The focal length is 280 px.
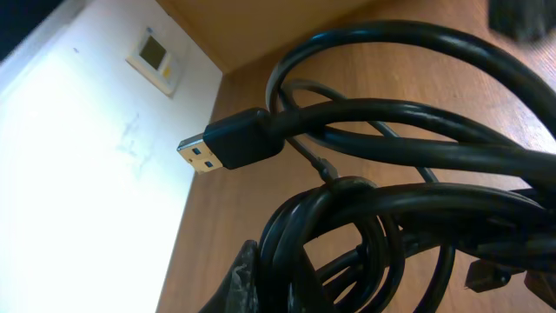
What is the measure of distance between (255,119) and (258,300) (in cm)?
5.4

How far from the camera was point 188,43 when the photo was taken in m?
0.801

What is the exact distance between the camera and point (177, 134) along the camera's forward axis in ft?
2.248

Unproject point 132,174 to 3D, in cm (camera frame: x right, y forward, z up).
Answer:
(-29.1, 55.9, -3.4)

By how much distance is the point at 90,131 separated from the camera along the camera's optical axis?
1.675 feet

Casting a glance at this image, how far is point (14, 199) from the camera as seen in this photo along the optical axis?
1.301 feet

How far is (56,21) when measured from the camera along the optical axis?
53.8 centimetres

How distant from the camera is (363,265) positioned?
0.117 m

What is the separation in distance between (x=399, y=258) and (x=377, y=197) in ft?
0.123

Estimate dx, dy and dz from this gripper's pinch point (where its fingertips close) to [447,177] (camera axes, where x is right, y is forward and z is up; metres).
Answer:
(0.224, 0.274, 0.007)

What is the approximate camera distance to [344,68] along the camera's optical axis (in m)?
0.611

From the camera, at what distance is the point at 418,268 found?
0.337 m

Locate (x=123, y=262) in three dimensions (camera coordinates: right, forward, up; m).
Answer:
(-0.277, 0.501, -0.188)

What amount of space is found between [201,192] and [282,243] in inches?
23.30

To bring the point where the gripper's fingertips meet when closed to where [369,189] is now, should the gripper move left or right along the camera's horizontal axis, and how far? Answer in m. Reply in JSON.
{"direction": "right", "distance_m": 0.033}

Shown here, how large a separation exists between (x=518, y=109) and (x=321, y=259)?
334mm

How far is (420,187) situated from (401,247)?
1.32 inches

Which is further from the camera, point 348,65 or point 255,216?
point 348,65

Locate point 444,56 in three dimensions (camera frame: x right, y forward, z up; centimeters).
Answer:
(28.7, 48.4, 17.3)

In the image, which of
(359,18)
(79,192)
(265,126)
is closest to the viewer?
(265,126)

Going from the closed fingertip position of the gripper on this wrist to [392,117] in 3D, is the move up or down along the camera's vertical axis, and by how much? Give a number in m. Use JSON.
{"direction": "up", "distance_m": 0.046}

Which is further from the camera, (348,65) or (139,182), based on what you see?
(348,65)

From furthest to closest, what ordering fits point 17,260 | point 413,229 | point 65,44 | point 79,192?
1. point 65,44
2. point 79,192
3. point 17,260
4. point 413,229

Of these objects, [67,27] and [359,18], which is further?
[359,18]

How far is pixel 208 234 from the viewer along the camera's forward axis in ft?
1.846

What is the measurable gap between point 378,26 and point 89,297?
1.814ft

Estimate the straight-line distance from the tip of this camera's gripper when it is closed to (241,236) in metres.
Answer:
0.437
